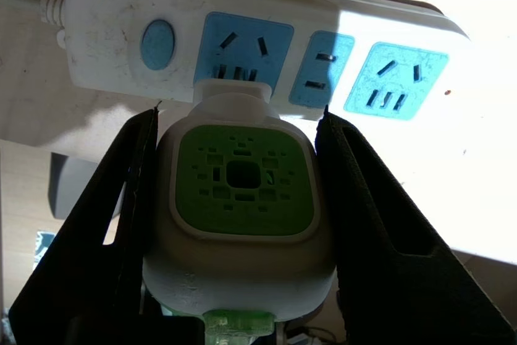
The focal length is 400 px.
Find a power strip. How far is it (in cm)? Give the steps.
Pixel: (176, 23)
Edges: (64, 11), (458, 79)
Size in pixels = sqrt((458 - 64)^2 + (79 - 11)^2) = 400 px
Physical size: about 15.7 cm
Depth = focal length * physical size / size in pixels = 400 * 15.7 / 400 = 15.7 cm
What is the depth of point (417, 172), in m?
0.23
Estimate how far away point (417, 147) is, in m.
0.22
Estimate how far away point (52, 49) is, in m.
0.19
